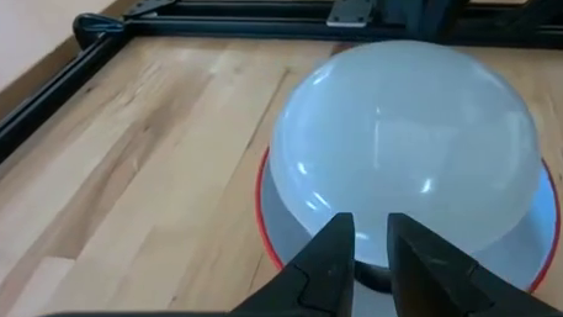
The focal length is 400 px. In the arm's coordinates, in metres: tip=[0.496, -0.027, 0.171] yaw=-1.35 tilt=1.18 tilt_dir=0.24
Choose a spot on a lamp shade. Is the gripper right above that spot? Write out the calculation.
Lamp shade: at (405, 144)
Spot straight below the gripper: (371, 258)
Error right in the picture ~ 0.014 m
Error up in the picture ~ 0.037 m
Picture right, in the arm's axes = (cos(yaw), sin(yaw)) = (cos(-1.35), sin(-1.35)) = (0.219, -0.976)
Picture up, in the arm's axes = (-sin(yaw), cos(yaw)) = (0.976, 0.219)
Move = error right * picture right + error up * picture up = 0.014 * (0.219, -0.976) + 0.037 * (0.976, 0.219) = (0.039, -0.006) m
New position = tip + move = (0.496, -0.027) + (0.039, -0.006) = (0.535, -0.033) m
Length of the move = sqrt(0.039**2 + (-0.006)**2) = 0.039 m
Lined up (within 0.02 m)? 0.039 >= 0.02, so no
